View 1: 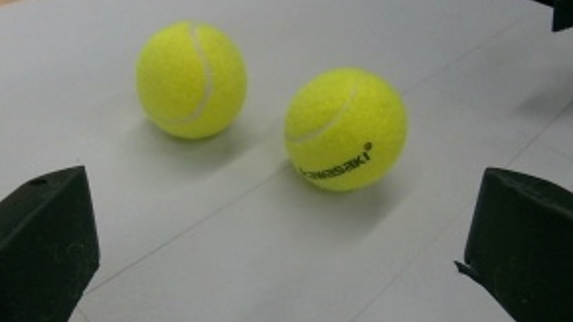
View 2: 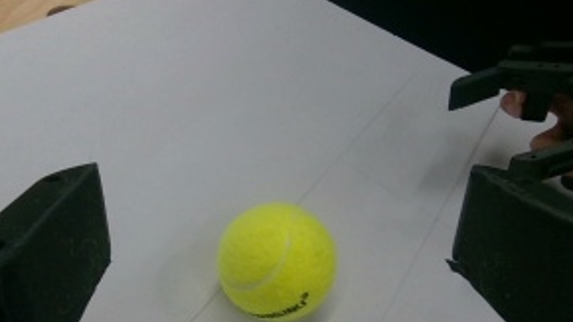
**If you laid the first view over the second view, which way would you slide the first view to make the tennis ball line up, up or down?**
down

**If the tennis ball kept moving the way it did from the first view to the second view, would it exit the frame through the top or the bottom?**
the bottom

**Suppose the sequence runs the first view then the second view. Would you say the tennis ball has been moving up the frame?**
no

